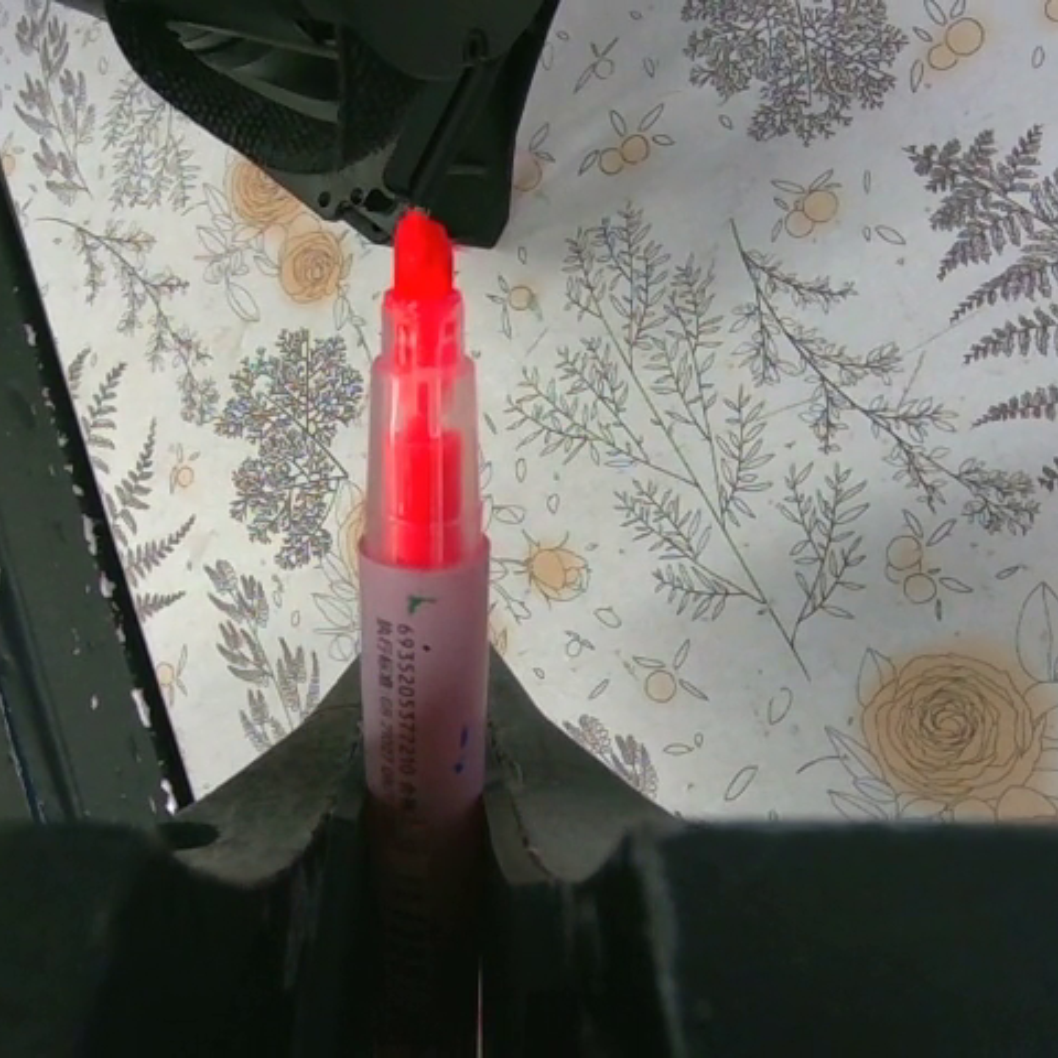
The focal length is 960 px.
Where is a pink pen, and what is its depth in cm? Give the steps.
Position in the image: (422, 545)
Opposite edges: (362, 633), (486, 633)
Apparent span = 486 - 362 = 124 px
Real span ≈ 1.0 cm
Distance from the camera = focal length * real span / apparent span = 960 * 1.0 / 124 = 7.7 cm
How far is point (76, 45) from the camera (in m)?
0.402
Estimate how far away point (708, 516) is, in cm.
28.3
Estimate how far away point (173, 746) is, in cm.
34.8
